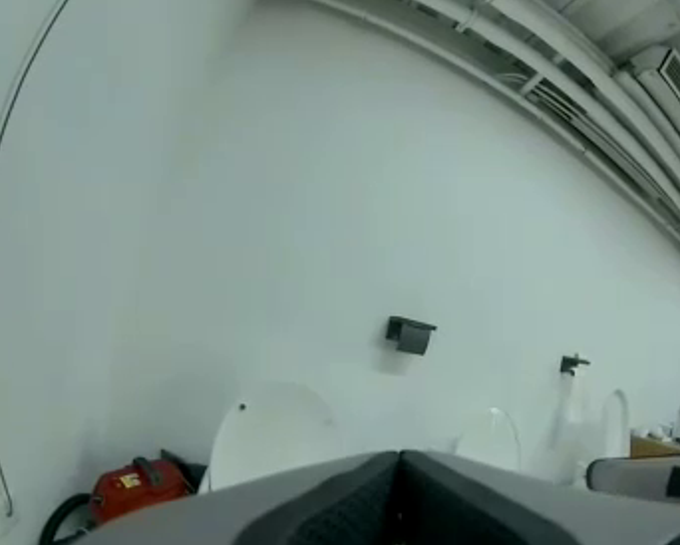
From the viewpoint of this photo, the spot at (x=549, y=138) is 160.9 cm away.
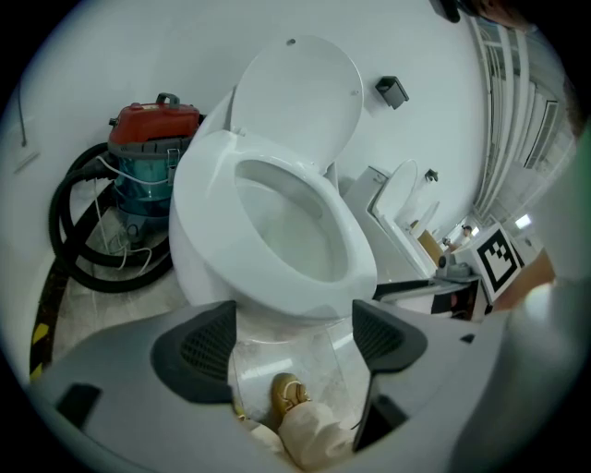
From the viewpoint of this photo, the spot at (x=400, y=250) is 57.6 cm away.
